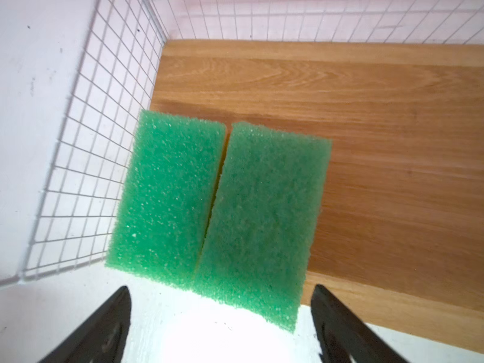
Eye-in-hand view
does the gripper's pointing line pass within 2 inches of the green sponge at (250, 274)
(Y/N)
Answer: Y
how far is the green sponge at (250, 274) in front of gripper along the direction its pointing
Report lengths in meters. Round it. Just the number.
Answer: 0.03
